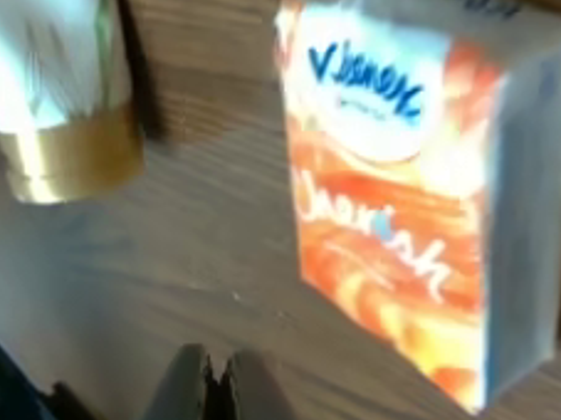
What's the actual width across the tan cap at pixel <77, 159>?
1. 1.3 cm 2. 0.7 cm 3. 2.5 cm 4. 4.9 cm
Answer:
3
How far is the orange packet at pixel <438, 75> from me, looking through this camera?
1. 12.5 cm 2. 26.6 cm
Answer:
1
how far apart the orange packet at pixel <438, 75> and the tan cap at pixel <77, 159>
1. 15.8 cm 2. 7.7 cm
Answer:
1
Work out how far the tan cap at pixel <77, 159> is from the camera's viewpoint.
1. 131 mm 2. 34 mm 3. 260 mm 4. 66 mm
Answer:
3
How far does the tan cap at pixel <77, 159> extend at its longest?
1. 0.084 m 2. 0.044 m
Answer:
2
